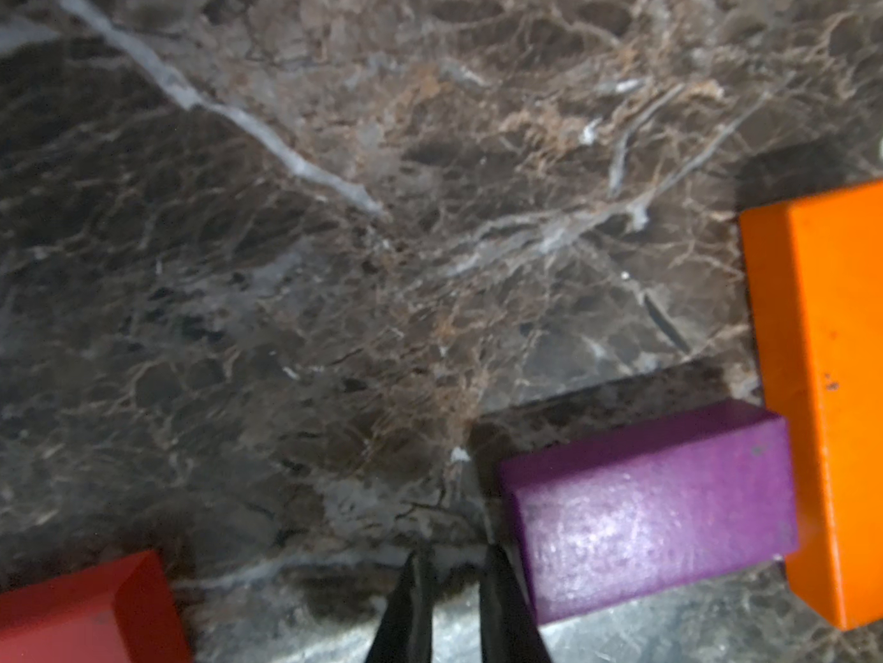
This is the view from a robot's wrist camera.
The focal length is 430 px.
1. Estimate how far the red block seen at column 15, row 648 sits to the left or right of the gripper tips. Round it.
8 centimeters left
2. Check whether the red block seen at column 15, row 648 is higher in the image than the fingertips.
no
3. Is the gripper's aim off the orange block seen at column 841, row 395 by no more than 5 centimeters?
no
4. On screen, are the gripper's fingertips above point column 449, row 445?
no
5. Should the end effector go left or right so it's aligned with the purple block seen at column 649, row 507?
right
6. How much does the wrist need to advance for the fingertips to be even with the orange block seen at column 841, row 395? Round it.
~1 centimeter
